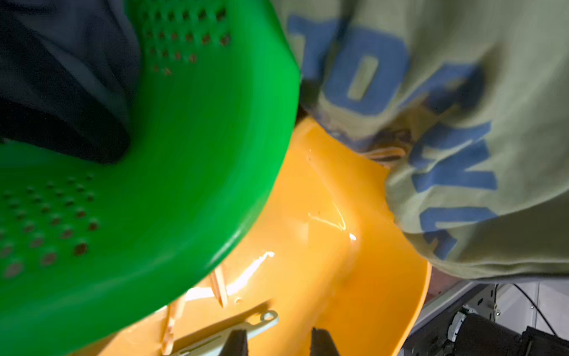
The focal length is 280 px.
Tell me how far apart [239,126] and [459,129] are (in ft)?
0.208

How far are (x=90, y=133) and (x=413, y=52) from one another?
12.0cm

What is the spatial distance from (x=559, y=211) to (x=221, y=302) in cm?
17.2

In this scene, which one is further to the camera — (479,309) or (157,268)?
(479,309)

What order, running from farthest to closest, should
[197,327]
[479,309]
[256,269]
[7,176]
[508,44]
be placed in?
[479,309], [256,269], [197,327], [7,176], [508,44]

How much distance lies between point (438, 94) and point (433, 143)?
0.013 metres

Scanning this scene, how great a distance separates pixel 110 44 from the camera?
0.128 metres

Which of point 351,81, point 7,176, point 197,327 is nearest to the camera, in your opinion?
point 351,81

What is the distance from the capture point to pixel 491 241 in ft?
0.337

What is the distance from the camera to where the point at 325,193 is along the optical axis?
0.225 metres

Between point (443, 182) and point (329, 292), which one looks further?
point (329, 292)

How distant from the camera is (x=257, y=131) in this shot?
0.090 m

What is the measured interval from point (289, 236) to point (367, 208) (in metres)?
0.066

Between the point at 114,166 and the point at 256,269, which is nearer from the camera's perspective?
the point at 114,166

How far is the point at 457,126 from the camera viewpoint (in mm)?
76

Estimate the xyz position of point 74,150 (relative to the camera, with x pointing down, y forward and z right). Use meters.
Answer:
(-0.011, 0.124, -0.093)

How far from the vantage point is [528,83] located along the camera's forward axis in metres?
0.067

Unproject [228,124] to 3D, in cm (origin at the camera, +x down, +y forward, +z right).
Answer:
(-1.7, 9.6, -1.9)

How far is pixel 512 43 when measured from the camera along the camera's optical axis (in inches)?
2.44

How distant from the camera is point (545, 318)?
0.538 meters

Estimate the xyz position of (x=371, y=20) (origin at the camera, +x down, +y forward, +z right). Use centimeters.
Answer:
(-3.7, 7.2, 2.2)

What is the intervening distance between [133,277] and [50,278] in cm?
1.9

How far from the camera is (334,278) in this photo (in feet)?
0.797
